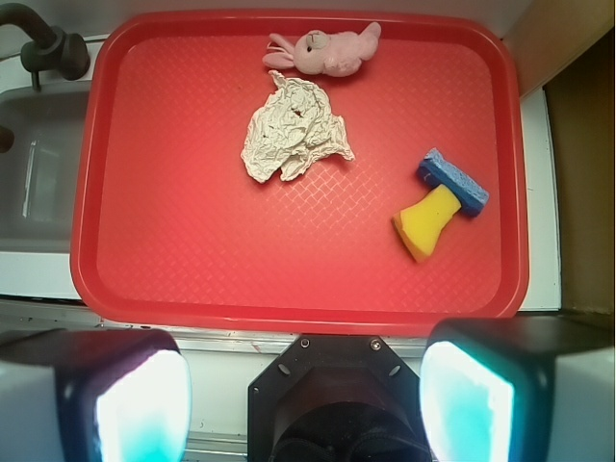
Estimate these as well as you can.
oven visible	no
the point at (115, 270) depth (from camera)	28.5 cm
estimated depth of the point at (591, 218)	24.6 cm
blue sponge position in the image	(453, 182)
